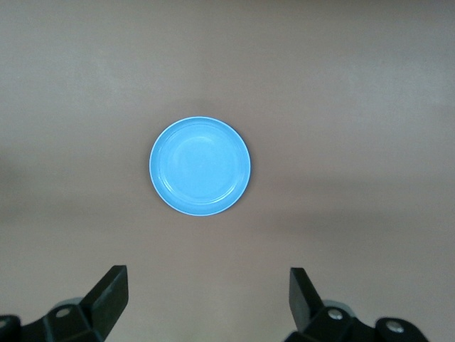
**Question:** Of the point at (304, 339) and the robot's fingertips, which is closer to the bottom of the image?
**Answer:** The point at (304, 339) is nearer the bottom of the image than the robot's fingertips.

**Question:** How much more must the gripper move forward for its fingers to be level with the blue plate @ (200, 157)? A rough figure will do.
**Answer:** 40 cm more.

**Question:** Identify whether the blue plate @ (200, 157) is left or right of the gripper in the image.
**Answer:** From what I can see, left.

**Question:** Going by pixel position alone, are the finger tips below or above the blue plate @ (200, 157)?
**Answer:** In the 2D image, the finger tips are below the blue plate @ (200, 157).

